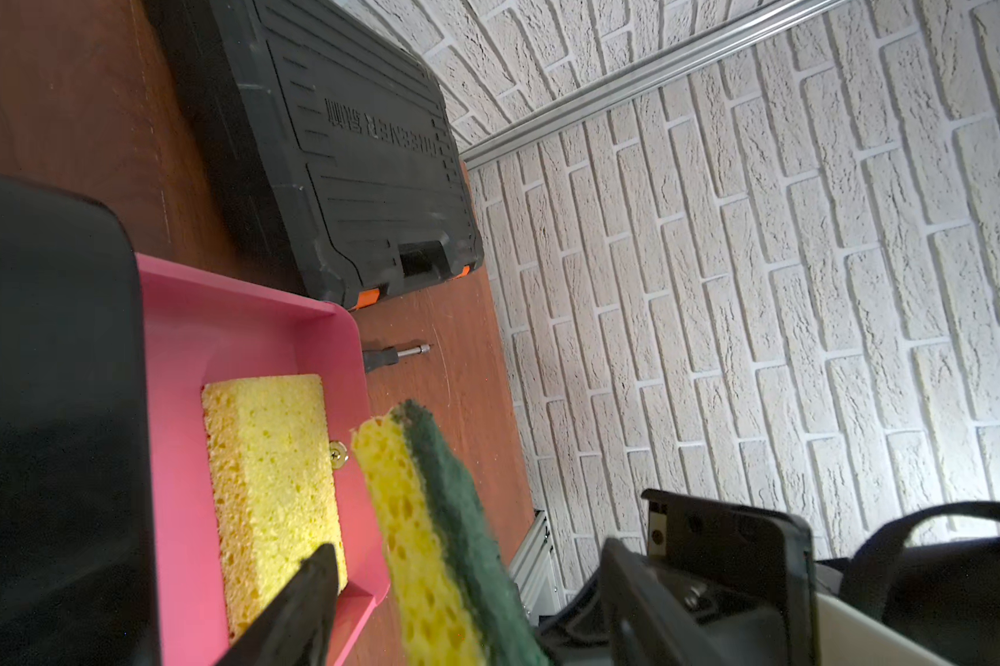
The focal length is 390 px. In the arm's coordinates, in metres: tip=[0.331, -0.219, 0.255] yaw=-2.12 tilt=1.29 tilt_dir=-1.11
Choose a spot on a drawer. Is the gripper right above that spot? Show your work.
Drawer: at (180, 393)
Going straight down, the gripper lands at: (187, 550)
Offset right in the picture ≈ -0.021 m
Offset up in the picture ≈ 0.053 m
Picture right, in the arm's axes = (cos(yaw), sin(yaw)) = (cos(-2.12), sin(-2.12)) = (-0.522, -0.853)
Picture up, in the arm's axes = (-sin(yaw), cos(yaw)) = (0.853, -0.522)
Move = offset right × picture right + offset up × picture up = -0.021 × (-0.522, -0.853) + 0.053 × (0.853, -0.522) = (0.056, -0.010) m
Goal = tip + move = (0.331, -0.219) + (0.056, -0.010) = (0.387, -0.229) m
Length of the move = √(0.056² + (-0.010)²) = 0.057 m
Lined up (within 0.02 m)? 0.057 ≥ 0.02, so no
